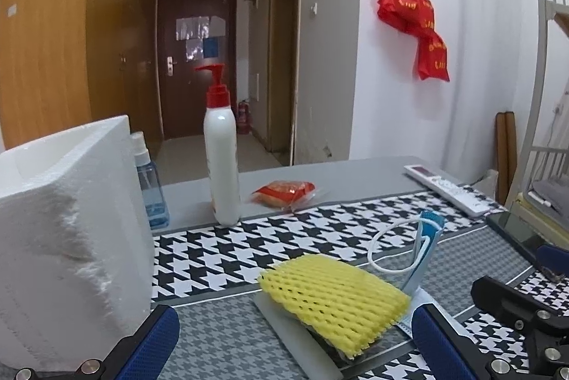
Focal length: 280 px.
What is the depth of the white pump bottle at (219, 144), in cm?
32.2
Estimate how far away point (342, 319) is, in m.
0.174
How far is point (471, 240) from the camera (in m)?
0.340
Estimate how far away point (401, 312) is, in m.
0.177
